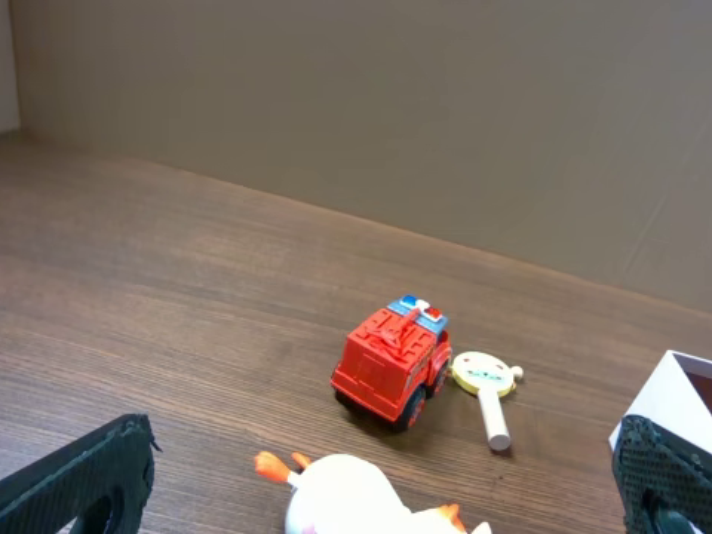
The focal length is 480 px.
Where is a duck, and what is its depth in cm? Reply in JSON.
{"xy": [343, 497], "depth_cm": 23.5}
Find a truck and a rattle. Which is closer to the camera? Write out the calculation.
Truck: pixel (393, 365), depth ~ 29.5 cm
Rattle: pixel (488, 384), depth ~ 37.9 cm
Compare the depths: 29.5 < 37.9
Closer: truck
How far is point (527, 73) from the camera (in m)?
0.524
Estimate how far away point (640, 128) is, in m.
0.533
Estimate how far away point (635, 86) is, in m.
0.514
